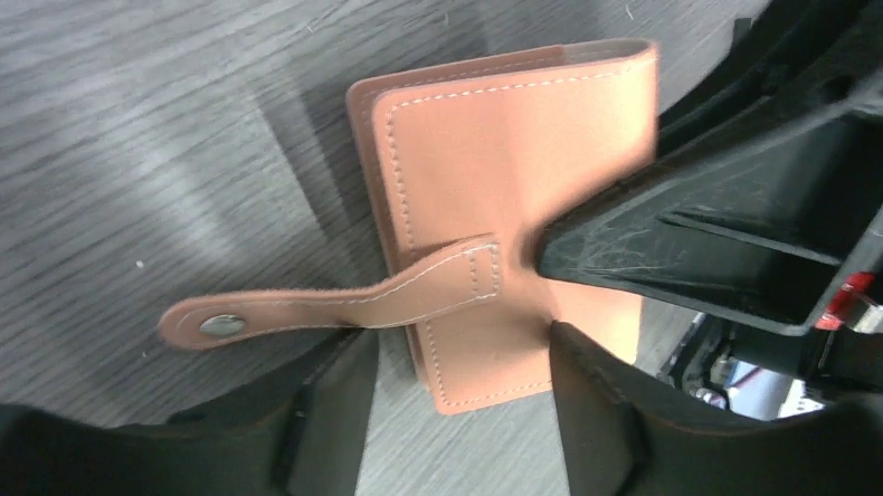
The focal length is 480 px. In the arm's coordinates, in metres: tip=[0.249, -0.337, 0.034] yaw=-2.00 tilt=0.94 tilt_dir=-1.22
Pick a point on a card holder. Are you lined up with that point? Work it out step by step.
Card holder: at (497, 136)
Where the gripper would land, going straight down: (459, 328)
Gap right in the image: about -0.010 m (as if seen from straight overhead; perspective puts the point's pixel right of the landing spot)
Gap up in the image: about 0.057 m
Image right, in the arm's axes = (cos(yaw), sin(yaw)) = (cos(-2.00), sin(-2.00)) = (-0.416, -0.909)
Image up, in the arm's axes = (-sin(yaw), cos(yaw)) = (0.909, -0.416)
Move = gap right * image right + gap up * image up = -0.010 * (-0.416, -0.909) + 0.057 * (0.909, -0.416) = (0.056, -0.015) m
Target = tip + move = (0.249, -0.337) + (0.056, -0.015) = (0.305, -0.352) m
Length of the move = sqrt(0.056^2 + (-0.015)^2) = 0.058 m
Lined up (within 0.02 m)? 0.058 >= 0.02, so no
